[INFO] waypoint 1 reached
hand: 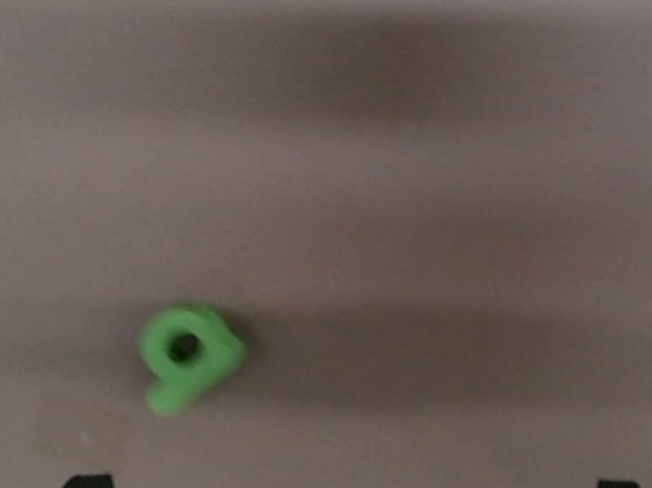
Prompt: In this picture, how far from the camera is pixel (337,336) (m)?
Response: 0.258 m

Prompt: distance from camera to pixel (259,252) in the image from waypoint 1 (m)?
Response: 0.254 m

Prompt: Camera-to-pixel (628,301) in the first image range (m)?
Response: 0.239 m

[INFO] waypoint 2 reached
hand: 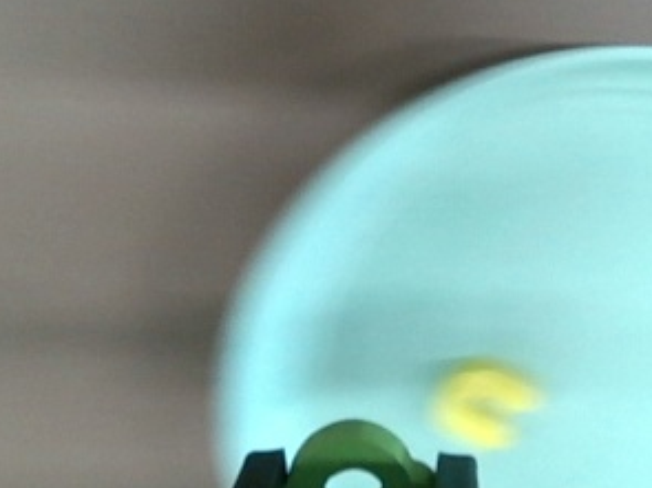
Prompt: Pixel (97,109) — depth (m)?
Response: 0.226 m

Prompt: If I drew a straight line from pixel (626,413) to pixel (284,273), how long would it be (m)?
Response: 0.111 m

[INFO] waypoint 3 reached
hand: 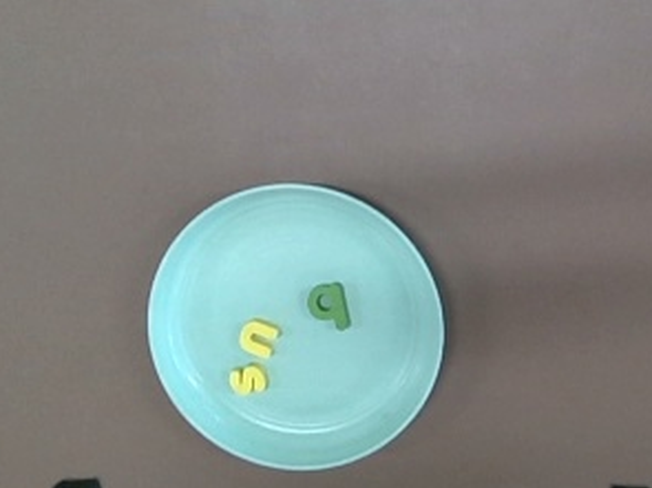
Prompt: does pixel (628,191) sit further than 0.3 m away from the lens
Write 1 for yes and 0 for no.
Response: 1

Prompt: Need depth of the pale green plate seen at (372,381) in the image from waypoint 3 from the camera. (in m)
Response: 0.594 m

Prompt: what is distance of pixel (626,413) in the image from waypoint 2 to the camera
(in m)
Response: 0.246 m

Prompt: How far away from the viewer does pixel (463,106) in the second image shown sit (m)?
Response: 0.203 m

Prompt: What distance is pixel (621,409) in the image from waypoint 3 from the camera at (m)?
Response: 0.573 m

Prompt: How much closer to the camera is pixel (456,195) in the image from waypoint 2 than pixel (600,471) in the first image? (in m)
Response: 0.036 m

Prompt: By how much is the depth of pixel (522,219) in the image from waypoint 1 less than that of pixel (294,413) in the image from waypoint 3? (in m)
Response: 0.372 m

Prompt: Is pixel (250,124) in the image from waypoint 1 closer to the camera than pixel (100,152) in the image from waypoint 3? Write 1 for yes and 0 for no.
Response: 1

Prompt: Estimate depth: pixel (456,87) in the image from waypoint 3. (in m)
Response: 0.549 m

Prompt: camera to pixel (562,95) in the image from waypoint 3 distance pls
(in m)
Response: 0.538 m

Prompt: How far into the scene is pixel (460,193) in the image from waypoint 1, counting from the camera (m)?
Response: 0.238 m

